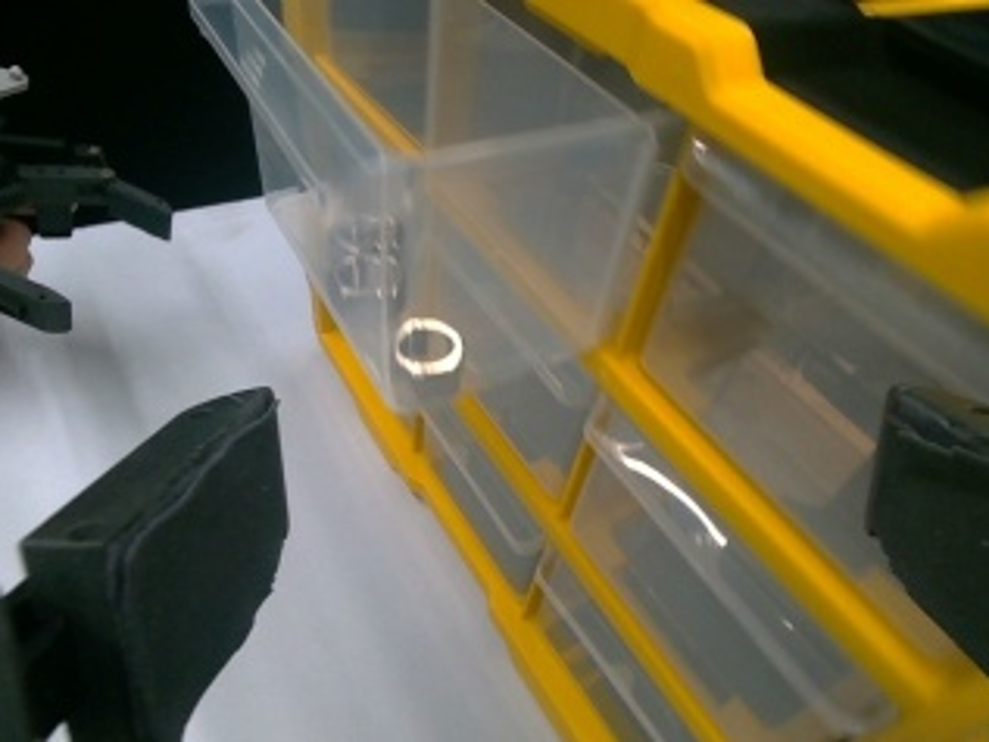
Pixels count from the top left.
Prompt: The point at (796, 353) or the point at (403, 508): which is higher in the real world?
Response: The point at (796, 353).

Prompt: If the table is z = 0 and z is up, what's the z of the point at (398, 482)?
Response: 0mm.

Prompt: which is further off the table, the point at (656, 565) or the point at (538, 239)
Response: The point at (538, 239).

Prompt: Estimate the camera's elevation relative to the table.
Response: 362mm.

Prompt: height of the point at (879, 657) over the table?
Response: 214mm.

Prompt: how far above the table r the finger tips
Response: 279mm.

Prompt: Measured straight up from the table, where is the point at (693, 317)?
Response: 246mm.

